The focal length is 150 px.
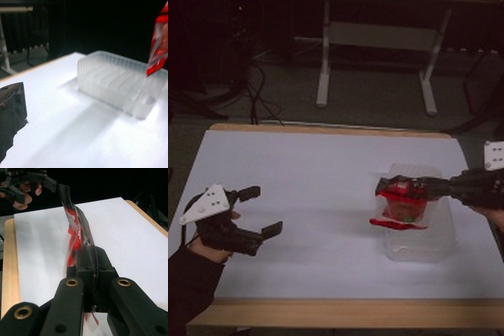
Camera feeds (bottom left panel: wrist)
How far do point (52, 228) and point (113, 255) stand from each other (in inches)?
9.57

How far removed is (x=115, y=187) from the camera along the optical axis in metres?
1.40

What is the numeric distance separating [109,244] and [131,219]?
0.18 metres

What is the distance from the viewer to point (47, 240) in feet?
1.69

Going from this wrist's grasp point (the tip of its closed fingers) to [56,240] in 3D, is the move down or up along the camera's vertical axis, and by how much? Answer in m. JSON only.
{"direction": "up", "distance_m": 0.046}

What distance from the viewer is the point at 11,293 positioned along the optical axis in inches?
15.23

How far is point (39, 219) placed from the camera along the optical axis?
0.60 metres

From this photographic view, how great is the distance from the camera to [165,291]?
39.7 centimetres

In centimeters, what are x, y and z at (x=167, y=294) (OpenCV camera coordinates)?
(20.5, 10.7, 39.1)

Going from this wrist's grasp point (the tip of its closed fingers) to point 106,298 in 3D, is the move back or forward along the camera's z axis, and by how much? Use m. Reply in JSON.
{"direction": "back", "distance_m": 0.028}

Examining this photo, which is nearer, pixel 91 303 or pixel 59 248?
pixel 91 303

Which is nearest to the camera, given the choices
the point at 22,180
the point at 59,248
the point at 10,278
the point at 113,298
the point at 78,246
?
the point at 113,298

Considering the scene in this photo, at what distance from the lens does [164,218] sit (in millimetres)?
1800

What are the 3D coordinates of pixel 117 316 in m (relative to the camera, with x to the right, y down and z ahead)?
(0.016, 0.031, 0.074)

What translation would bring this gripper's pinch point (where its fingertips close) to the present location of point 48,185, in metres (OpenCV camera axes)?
(-0.087, -0.168, 0.250)

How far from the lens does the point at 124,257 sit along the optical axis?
1.550ft

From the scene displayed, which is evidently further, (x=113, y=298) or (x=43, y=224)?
(x=43, y=224)

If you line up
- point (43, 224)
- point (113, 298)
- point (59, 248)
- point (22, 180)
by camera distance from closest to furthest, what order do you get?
point (113, 298) → point (22, 180) → point (59, 248) → point (43, 224)

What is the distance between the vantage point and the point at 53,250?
48.3 cm

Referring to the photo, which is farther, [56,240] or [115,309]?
[56,240]

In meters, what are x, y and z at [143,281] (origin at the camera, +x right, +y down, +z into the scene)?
(0.156, 0.079, 0.415)

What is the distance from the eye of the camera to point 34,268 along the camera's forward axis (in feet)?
1.41

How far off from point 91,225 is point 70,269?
19.63 inches

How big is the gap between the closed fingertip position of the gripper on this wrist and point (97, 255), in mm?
18

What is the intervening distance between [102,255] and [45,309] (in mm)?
51

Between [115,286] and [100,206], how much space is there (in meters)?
0.65

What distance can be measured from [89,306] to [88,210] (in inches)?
23.91
